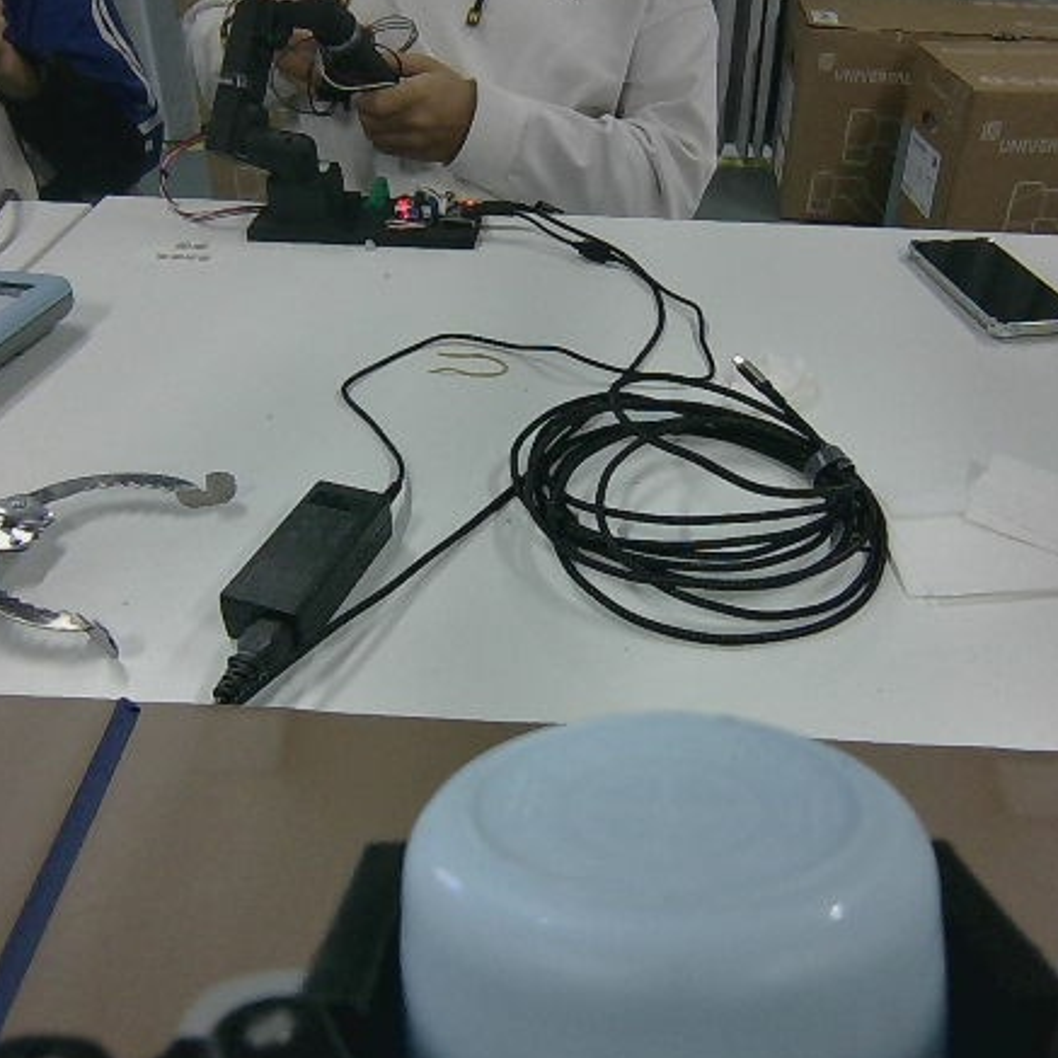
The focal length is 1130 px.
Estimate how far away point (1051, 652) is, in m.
0.581
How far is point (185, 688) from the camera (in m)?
0.547
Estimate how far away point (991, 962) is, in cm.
12.0
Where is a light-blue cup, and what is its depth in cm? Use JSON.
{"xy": [659, 889], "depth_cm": 11.3}
